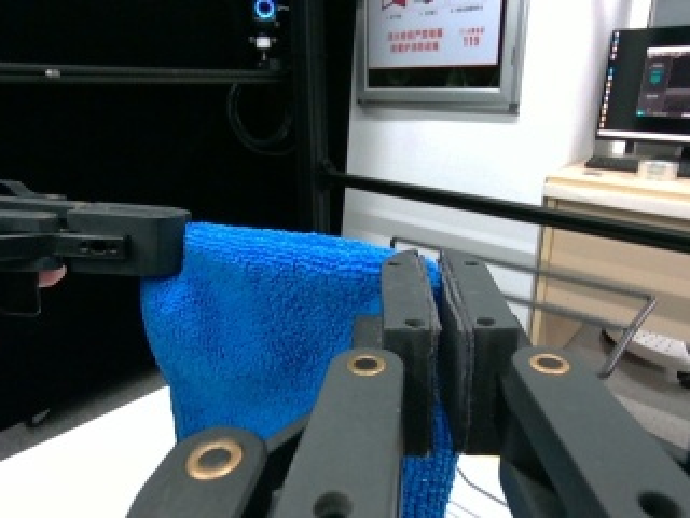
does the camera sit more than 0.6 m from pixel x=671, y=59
Yes.
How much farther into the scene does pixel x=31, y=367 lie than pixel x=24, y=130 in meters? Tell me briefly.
In this image, pixel x=31, y=367 is behind pixel x=24, y=130 by roughly 0.25 m.
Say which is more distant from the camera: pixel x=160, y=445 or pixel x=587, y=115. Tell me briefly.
Comparing how far pixel x=160, y=445 and pixel x=587, y=115 are from the camera, the farther is pixel x=587, y=115.
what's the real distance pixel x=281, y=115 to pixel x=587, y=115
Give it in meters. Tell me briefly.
Taking depth into account, pixel x=281, y=115 and pixel x=587, y=115 are 1.06 m apart.
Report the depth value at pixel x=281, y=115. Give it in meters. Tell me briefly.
Pixel x=281, y=115 sits 1.65 m from the camera.
